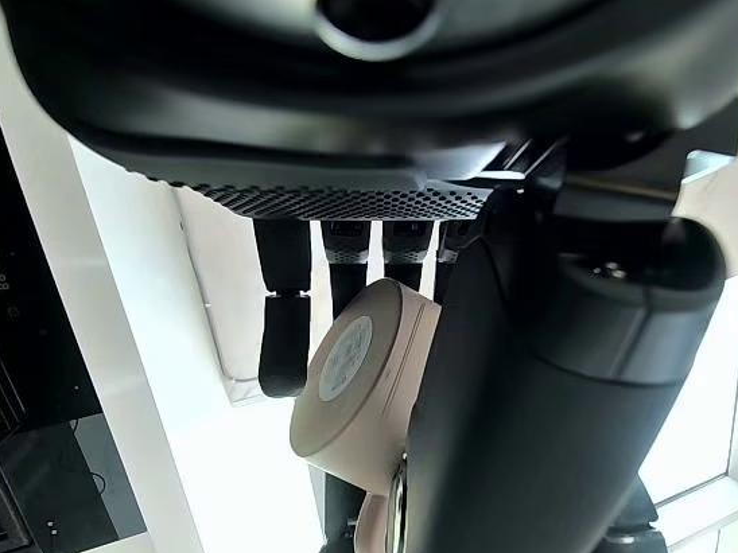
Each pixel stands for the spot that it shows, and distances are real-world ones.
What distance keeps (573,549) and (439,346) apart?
3.9cm

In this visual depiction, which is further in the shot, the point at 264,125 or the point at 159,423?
the point at 159,423

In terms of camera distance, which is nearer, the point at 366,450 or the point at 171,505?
the point at 366,450

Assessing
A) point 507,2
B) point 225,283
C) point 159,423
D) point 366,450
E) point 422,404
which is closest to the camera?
point 507,2

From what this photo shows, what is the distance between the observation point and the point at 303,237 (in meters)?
0.145

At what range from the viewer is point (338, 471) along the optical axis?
117 mm

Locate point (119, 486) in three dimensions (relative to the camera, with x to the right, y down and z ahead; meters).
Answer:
(-0.236, 0.199, 0.385)

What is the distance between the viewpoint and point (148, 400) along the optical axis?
352 mm

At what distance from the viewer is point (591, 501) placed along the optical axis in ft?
0.196

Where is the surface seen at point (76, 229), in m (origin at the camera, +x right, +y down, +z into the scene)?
(-0.216, -0.034, 0.310)

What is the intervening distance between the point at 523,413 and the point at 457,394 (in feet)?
0.036

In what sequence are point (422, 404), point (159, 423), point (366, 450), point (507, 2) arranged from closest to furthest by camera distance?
point (507, 2) < point (422, 404) < point (366, 450) < point (159, 423)

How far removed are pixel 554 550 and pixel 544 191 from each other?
0.057 m

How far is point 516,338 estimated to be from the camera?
0.054 metres

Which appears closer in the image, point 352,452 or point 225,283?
point 352,452

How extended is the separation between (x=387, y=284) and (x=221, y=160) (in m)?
0.084

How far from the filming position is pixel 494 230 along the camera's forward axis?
0.061 metres

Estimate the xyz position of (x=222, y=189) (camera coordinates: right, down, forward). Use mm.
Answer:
(-28, -16, 79)

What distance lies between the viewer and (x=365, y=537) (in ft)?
0.363

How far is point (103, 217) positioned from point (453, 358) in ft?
1.146

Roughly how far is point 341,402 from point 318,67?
9.7 centimetres

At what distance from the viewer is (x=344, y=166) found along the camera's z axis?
62 mm

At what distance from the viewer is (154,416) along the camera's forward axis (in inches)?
13.99
